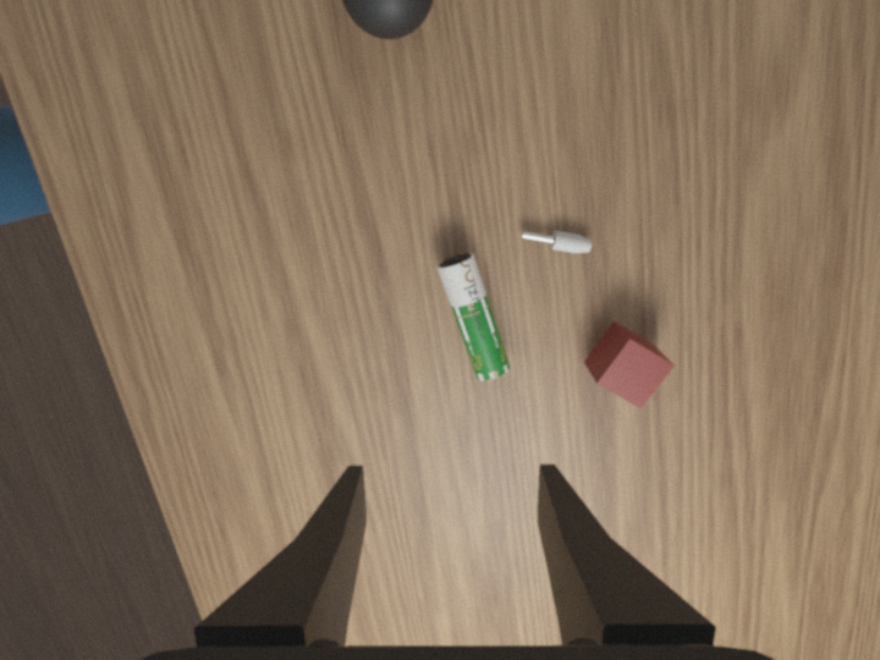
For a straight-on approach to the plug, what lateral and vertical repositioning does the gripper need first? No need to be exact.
Right: 60 millimetres; up: 26 millimetres
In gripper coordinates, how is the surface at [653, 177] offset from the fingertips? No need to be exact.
Right: 109 millimetres; up: 59 millimetres; forward: 205 millimetres
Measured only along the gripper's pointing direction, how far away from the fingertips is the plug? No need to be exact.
Approximately 194 millimetres
